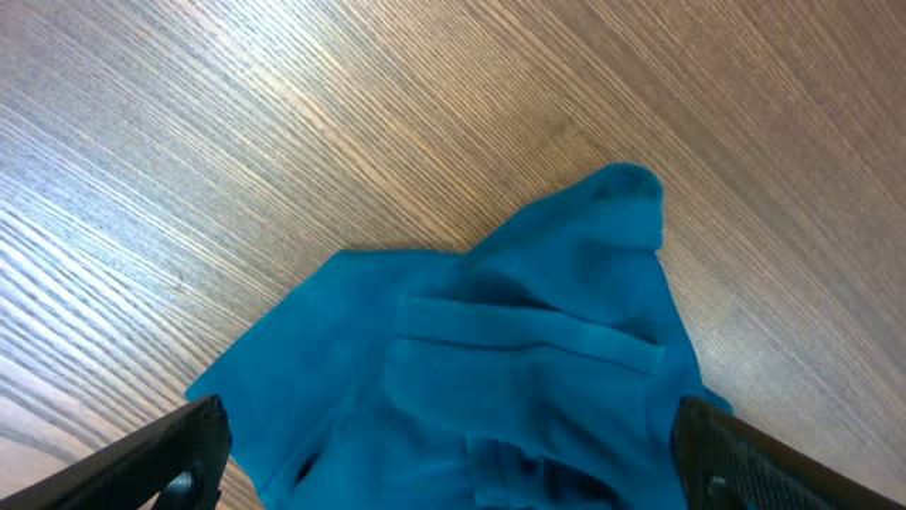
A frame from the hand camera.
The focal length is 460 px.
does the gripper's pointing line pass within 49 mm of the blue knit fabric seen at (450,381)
No

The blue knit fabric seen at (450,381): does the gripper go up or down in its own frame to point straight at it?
Down

